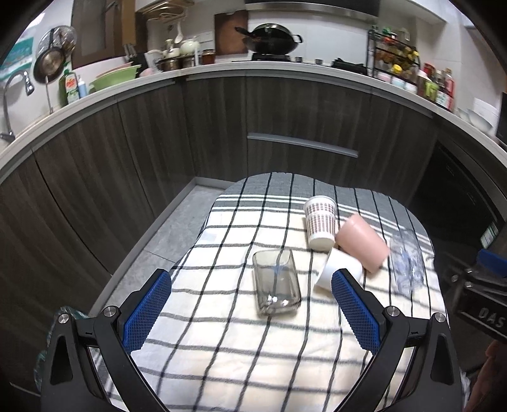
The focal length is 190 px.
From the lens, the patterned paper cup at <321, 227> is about 34.5 cm away.
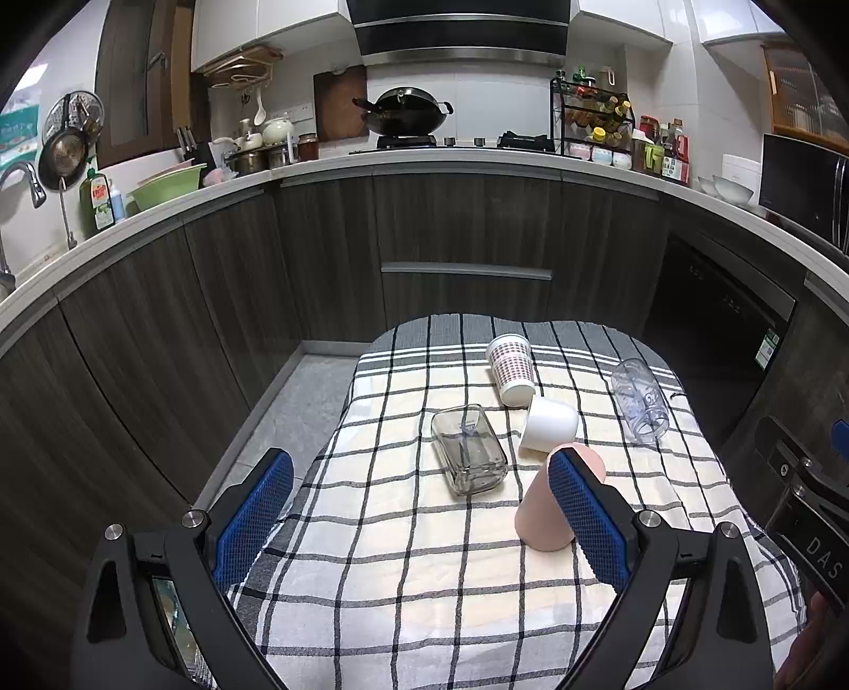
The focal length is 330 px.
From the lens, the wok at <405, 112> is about 89.2 cm away.
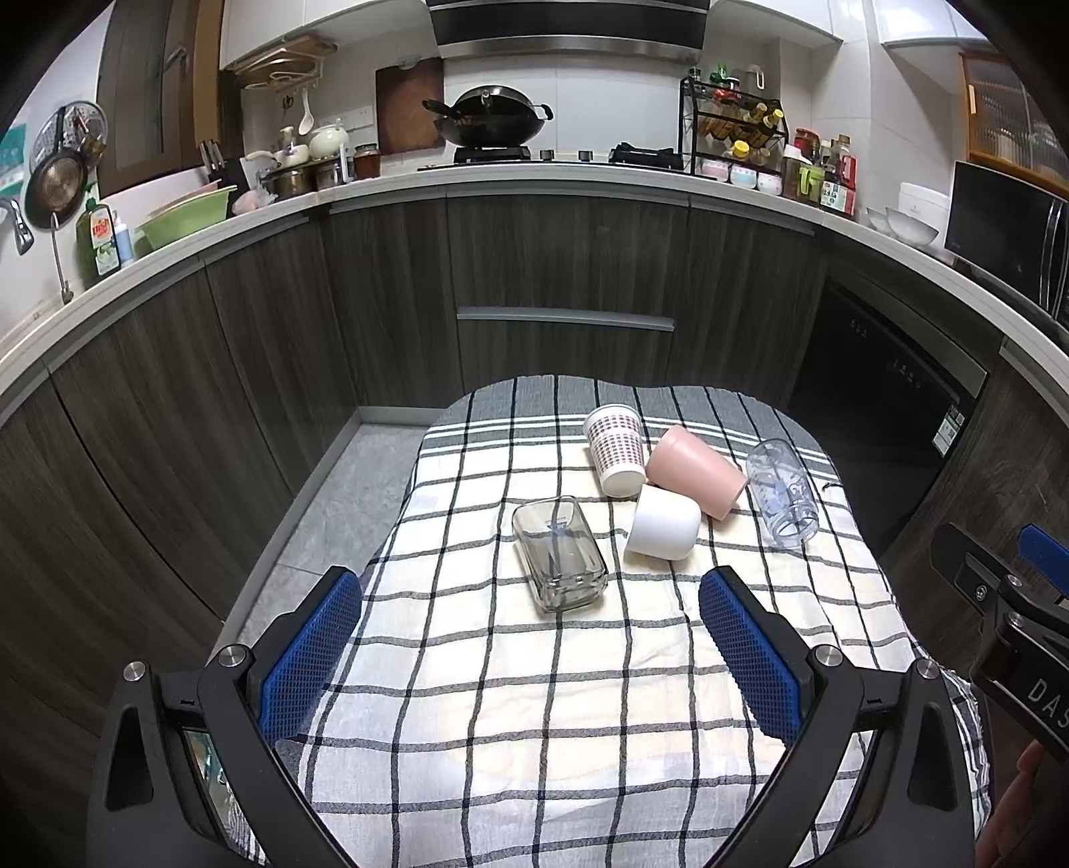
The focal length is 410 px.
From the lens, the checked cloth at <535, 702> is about 28.5 cm away.
